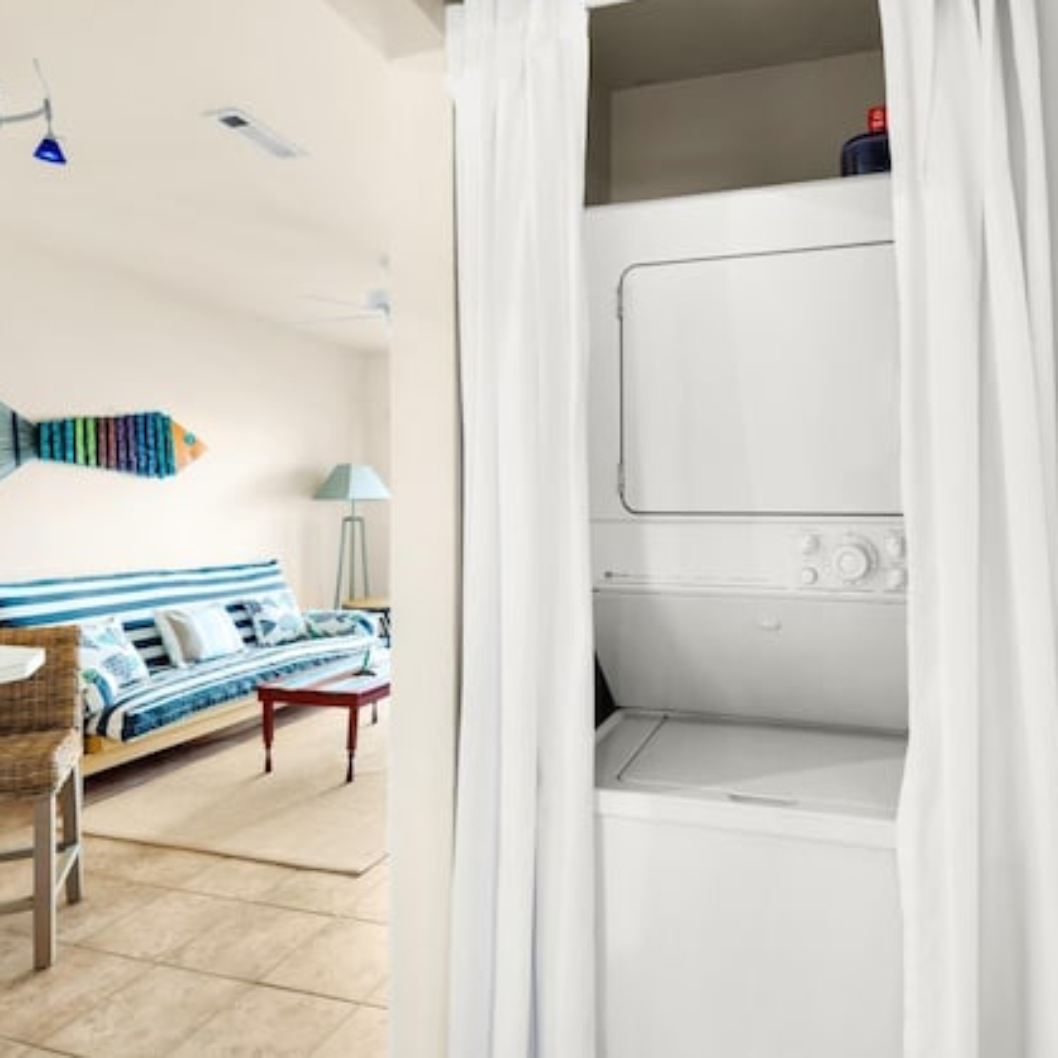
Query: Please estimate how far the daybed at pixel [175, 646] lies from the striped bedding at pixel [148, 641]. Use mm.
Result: 122 millimetres
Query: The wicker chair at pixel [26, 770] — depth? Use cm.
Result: 248.6 centimetres
